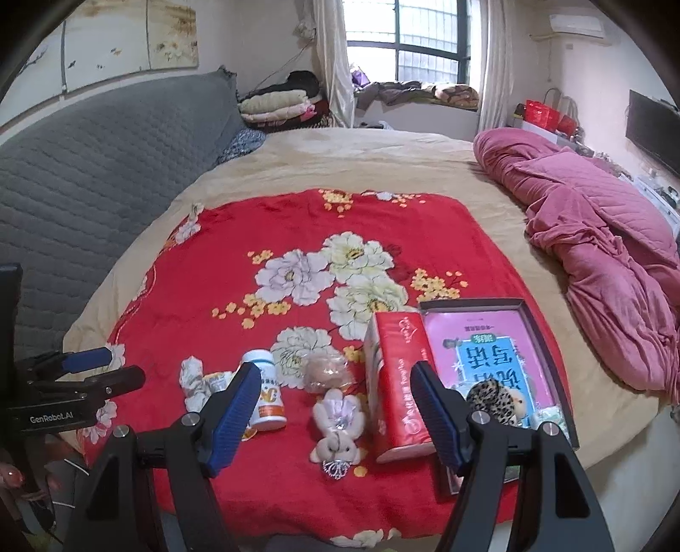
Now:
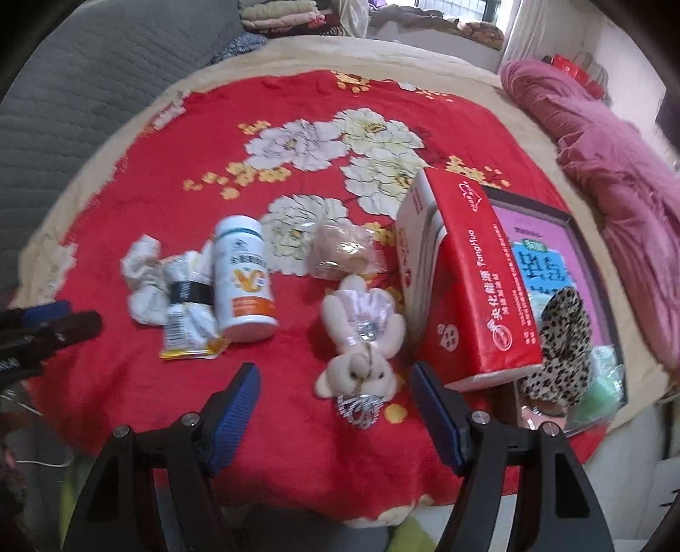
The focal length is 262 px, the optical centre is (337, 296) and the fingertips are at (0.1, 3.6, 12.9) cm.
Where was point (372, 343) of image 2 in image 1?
[343, 431]
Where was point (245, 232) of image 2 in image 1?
[262, 362]
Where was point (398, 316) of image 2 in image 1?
[360, 413]
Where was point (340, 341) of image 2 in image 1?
[324, 430]
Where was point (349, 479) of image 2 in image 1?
[331, 509]
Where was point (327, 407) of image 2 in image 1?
[317, 468]
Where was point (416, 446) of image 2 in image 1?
[373, 490]
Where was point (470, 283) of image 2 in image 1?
[394, 396]
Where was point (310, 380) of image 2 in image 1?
[307, 453]
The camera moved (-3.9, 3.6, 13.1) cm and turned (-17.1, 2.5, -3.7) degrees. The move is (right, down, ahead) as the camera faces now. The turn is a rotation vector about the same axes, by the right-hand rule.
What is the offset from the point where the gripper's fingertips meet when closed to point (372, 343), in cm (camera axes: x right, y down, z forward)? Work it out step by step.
In image 1: (343, 431)
Lens distortion: small
Corrected for the turn = (343, 431) rotated by (17.1, -2.5, 3.7) degrees = (326, 343)
Shift in x = 326 - 372 = -46 px
Pixels from centre = 326 - 337 = -11 px
Depth = (focal length · move right - pixels from centre · move ahead) / shift = (262 · (-3.9) - (-11) · 13.1) / (-46) = (-1021.8 - (-144.1)) / (-46) = -877.7 / (-46) = 19.1 cm
Right of the camera = (x - centre x) · depth / focal length = (372 - 337) · 19.1 / 262 = 2.6 cm
Down from the camera = (y - centre y) · depth / focal length = (343 - 296) · 19.1 / 262 = 3.4 cm
From the fingertips = (right, down, depth) - fingertips = (2.6, 3.4, 19.1) - (0.1, 3.6, 12.9) = (2.5, -0.2, 6.2) cm
Between the fingers? no
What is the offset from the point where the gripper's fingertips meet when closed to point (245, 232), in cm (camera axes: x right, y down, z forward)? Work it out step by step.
In image 1: (262, 362)
Lens distortion: too large to triangulate
Depth ≈ 21.8 cm
Right of the camera ≈ -8.2 cm
Down from the camera ≈ -5.7 cm
From the fingertips = (right, down, depth) - fingertips = (-8.2, -5.7, 21.8) - (0.1, 3.6, 12.9) = (-8.3, -9.3, 8.9) cm
Between the fingers? no
